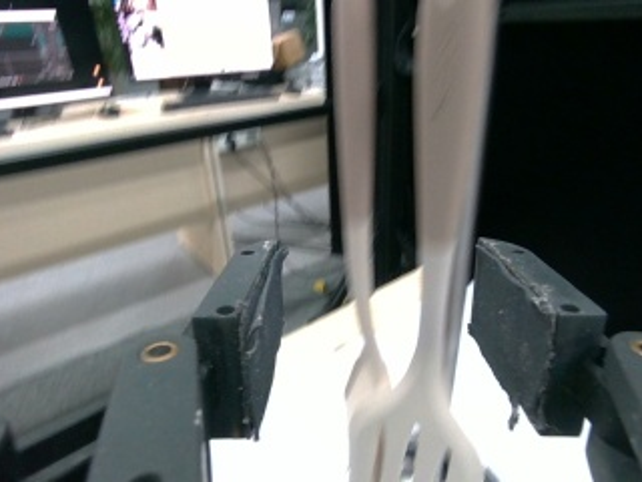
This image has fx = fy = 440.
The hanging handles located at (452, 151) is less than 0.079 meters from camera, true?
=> No
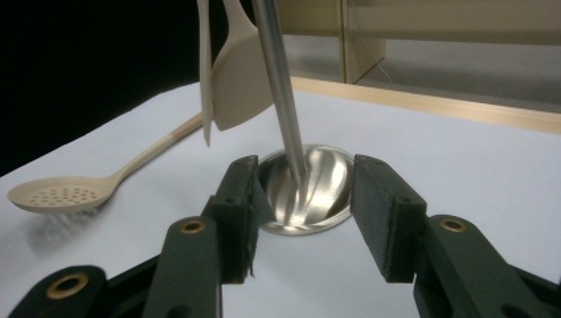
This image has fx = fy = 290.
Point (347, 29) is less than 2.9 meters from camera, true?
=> Yes
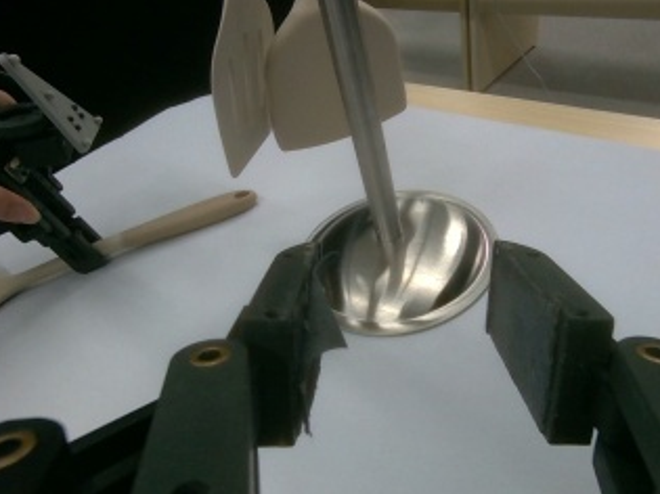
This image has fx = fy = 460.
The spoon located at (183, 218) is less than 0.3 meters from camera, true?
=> No
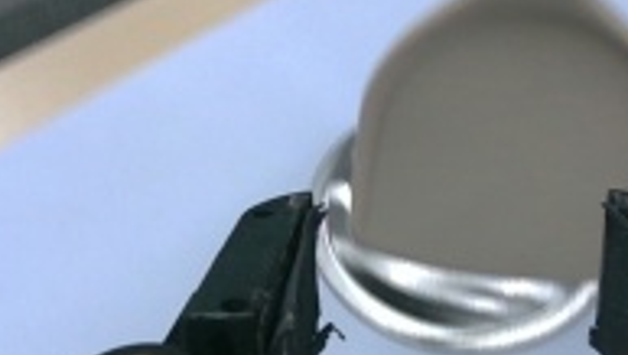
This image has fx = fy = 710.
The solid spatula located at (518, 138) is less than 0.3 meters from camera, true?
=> Yes
